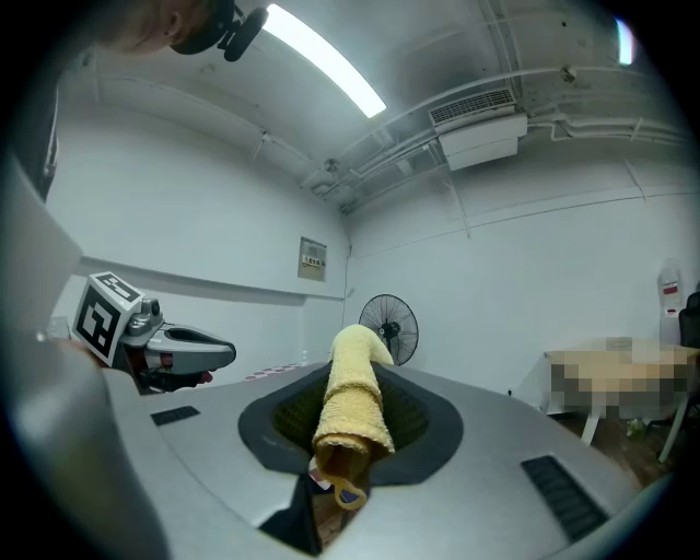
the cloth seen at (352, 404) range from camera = 0.07 m
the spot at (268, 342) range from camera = 1.63 m
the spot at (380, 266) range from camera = 2.26 m
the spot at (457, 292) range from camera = 1.59 m
